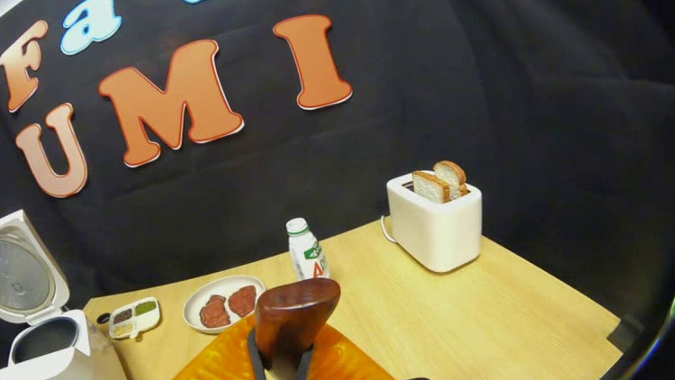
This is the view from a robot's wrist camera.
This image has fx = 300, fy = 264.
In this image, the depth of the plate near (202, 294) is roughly 61.0 cm.
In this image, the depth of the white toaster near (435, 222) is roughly 48.5 cm.
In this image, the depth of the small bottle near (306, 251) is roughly 49.6 cm.
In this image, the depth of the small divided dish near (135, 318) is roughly 52.3 cm.
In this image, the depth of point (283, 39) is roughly 68.7 cm.
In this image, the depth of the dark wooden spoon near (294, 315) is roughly 9.0 cm.
